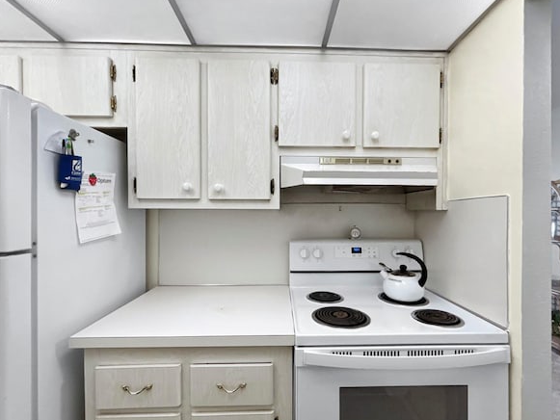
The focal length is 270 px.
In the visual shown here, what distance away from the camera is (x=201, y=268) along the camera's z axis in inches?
68.4

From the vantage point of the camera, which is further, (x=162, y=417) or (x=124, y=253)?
(x=124, y=253)

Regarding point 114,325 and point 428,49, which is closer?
point 114,325

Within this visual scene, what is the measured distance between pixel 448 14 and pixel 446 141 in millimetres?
556

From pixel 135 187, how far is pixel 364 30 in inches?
52.7

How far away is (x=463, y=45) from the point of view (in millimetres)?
1305

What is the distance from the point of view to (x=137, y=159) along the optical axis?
138 centimetres

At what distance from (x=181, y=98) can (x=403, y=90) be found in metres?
1.12

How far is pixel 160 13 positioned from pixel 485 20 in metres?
1.39

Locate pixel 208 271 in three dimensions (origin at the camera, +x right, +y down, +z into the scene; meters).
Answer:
(-0.45, 0.39, 1.74)

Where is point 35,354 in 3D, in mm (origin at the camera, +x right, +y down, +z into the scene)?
(-786, 463, 900)

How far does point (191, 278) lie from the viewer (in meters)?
1.73

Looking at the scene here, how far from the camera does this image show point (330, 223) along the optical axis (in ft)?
5.79

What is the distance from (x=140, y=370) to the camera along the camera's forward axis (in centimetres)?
103

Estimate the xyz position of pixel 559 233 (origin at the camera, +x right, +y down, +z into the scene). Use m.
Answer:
(2.70, 0.23, 2.59)

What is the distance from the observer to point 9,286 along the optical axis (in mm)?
815

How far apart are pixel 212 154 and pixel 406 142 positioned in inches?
38.9

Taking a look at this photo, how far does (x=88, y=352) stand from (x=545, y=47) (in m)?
1.98

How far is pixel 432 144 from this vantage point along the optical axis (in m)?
1.39

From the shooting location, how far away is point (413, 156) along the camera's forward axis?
4.62 feet

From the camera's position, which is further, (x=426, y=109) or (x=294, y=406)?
(x=426, y=109)
